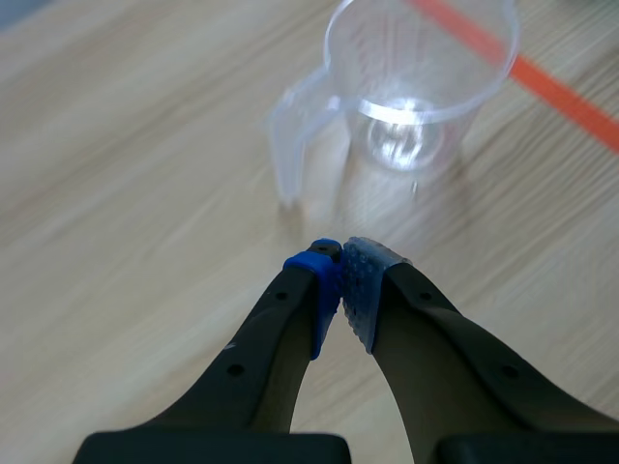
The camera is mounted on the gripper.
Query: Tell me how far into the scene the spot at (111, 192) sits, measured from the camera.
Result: Roughly 28.4 cm
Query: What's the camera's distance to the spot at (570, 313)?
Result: Roughly 21.3 cm
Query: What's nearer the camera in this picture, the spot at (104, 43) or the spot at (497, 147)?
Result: The spot at (497, 147)
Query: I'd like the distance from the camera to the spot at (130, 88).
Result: Roughly 32.1 cm
